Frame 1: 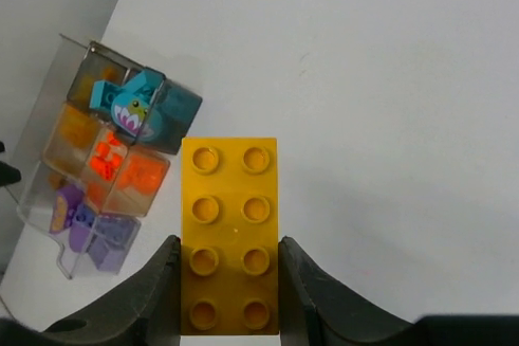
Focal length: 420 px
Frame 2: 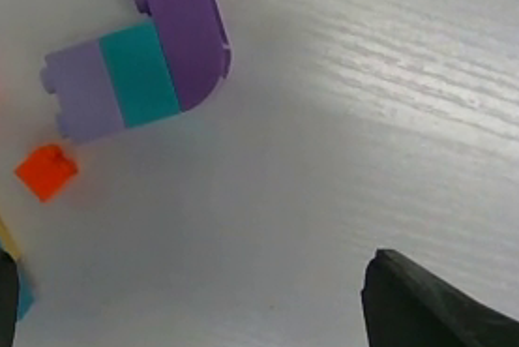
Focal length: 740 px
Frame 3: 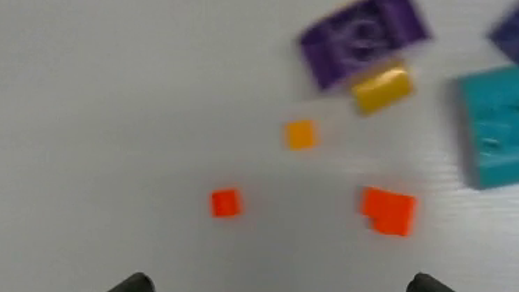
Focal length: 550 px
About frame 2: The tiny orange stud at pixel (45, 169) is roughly 0.018 m across.
